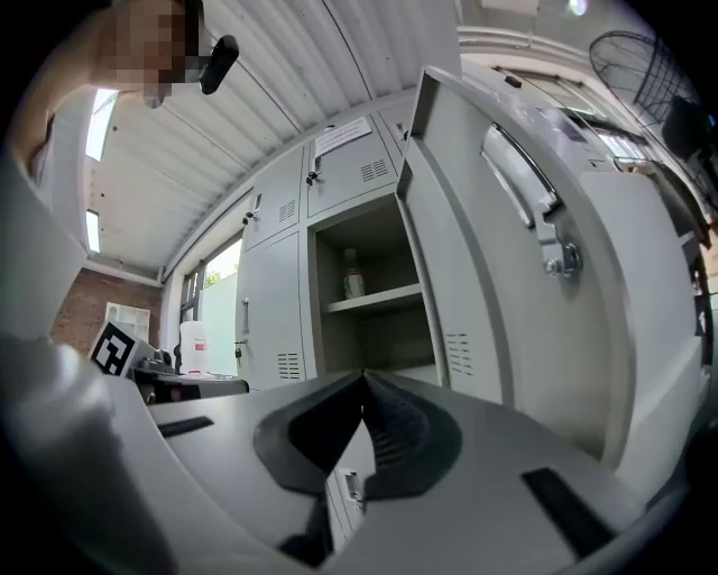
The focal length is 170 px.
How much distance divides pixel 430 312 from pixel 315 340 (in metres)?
0.246

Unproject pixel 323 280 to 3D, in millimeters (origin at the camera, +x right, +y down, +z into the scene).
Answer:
(-110, -21, 467)

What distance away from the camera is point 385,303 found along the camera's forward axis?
41.5cm

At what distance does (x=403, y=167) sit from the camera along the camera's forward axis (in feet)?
0.915

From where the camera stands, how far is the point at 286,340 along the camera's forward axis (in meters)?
0.378

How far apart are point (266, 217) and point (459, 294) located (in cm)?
61.8

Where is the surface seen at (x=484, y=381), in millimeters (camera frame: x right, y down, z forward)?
(134, 103, 149)

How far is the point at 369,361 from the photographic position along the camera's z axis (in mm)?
691

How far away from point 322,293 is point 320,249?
134 mm

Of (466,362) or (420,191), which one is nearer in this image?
(466,362)

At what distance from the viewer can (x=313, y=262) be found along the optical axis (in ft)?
1.372

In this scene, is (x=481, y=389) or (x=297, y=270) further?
(x=297, y=270)

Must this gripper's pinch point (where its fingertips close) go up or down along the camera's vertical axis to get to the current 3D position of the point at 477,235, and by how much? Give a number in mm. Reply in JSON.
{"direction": "up", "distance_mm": 108}

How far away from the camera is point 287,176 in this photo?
538mm

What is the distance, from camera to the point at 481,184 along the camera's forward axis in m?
0.130

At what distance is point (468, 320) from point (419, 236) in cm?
19.1

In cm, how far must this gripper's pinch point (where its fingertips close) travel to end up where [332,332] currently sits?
36.2

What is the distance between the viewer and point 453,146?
0.150m

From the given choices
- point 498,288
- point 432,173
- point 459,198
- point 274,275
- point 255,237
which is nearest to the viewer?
point 498,288

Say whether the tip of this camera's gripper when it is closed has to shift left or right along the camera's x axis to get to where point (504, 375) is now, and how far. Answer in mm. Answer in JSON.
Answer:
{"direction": "right", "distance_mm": 142}

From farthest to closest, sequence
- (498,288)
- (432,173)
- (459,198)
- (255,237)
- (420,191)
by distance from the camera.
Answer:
(255,237) > (420,191) > (432,173) > (459,198) > (498,288)

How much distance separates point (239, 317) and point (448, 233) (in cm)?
59.3

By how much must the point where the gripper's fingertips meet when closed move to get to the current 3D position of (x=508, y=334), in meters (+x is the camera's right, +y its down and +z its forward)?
(0.141, -0.010, 0.018)

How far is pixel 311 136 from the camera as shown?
115.9 centimetres

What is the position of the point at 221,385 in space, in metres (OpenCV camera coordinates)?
(-0.165, 0.115, 0.147)

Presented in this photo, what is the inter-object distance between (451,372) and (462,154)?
0.998ft
